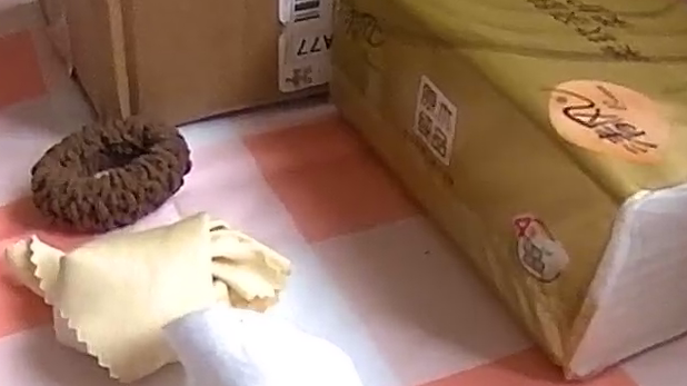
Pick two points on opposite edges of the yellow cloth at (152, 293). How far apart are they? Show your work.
Real size ≈ 3.2 cm
Edge pixels: (143, 228), (162, 366)
Apparent size = √((162 - 143)² + (366 - 228)²) = 139 px
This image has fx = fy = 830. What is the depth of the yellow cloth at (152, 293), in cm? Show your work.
Depth = focal length · real size / apparent size = 830 · 3.2 / 139 = 19.1 cm
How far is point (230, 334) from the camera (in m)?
0.146
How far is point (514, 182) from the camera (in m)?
0.193
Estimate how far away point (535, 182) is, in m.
0.187
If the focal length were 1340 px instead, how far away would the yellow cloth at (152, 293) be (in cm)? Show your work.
Depth = focal length · real size / apparent size = 1340 · 3.2 / 139 = 30.8 cm
